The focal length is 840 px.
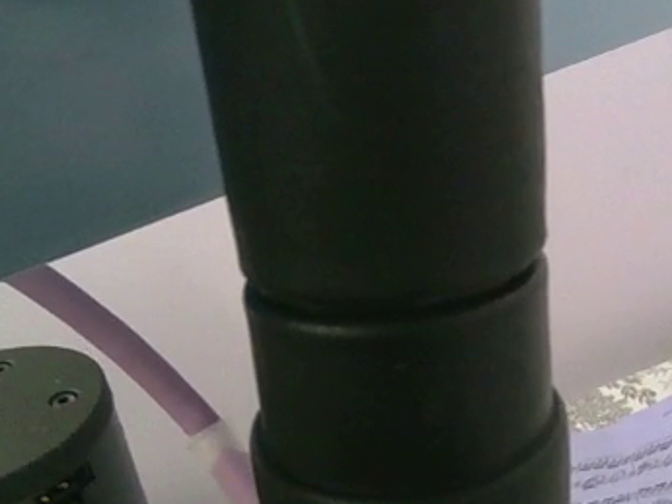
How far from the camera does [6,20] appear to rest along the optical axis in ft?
0.26

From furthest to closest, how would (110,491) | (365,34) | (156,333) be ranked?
1. (156,333)
2. (110,491)
3. (365,34)

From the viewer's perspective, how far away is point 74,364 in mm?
207

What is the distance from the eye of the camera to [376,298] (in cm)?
6.1

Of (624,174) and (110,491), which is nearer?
(110,491)

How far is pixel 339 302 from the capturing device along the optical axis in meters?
0.06

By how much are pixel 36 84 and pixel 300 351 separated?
0.126 feet

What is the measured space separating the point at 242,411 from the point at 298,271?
0.78 metres

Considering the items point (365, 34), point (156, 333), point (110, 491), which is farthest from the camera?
point (156, 333)

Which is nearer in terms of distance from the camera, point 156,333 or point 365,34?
point 365,34

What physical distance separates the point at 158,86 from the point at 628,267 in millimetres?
826

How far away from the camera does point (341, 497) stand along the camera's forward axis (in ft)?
0.21

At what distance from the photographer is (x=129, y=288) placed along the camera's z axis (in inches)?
30.22

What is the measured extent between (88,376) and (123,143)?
127 mm

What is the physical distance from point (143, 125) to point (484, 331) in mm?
44

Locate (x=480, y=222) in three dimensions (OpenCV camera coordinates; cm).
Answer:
(1.0, -0.2, 6.0)

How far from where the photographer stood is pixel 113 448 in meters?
0.20

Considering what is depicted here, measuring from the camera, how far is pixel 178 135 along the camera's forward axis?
0.294ft

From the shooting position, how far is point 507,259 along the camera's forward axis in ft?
0.20

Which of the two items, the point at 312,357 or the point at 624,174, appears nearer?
the point at 312,357

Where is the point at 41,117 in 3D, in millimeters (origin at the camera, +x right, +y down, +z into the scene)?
(-27, -12, 83)

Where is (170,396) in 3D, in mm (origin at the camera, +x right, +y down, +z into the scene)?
(-32, 28, 166)

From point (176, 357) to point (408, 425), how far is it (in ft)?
2.46
